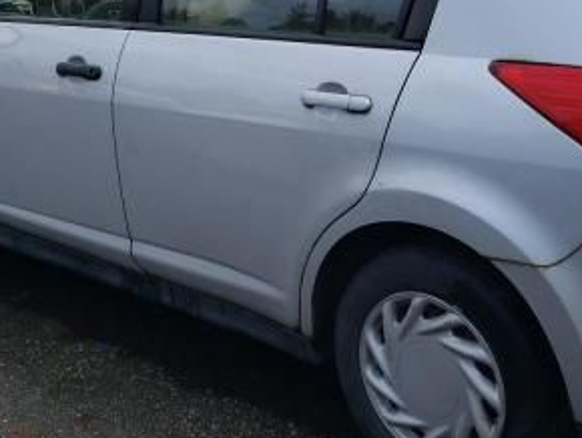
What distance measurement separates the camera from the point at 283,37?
2950 millimetres

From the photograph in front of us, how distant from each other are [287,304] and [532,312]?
82 centimetres

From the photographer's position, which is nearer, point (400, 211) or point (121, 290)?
point (400, 211)

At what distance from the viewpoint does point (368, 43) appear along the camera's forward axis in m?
2.74

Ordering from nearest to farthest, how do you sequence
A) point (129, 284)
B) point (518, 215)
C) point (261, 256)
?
point (518, 215), point (261, 256), point (129, 284)

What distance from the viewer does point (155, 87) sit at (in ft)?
10.6

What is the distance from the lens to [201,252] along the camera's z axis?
328 cm

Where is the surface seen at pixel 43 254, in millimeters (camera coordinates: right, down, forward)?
(-888, 123, 4006)

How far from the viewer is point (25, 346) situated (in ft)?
12.9

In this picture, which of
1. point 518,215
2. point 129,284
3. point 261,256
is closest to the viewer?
point 518,215

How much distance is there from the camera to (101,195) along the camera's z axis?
11.7 feet

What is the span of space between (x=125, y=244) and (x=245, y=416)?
0.68 meters

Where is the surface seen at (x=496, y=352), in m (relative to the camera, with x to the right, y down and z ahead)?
(0.49, 0.32, 2.56)

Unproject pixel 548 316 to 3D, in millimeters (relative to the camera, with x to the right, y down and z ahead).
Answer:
(585, 222, 2422)

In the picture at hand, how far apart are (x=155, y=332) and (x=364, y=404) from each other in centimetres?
122

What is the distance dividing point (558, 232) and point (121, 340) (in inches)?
79.4

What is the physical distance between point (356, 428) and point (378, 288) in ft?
2.14

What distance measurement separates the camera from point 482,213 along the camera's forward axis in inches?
96.1

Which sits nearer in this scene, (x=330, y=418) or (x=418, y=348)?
(x=418, y=348)

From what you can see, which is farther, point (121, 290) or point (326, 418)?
point (121, 290)

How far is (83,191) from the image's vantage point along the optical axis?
3634mm

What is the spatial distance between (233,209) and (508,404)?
38.3 inches

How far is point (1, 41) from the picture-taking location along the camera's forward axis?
3828 mm
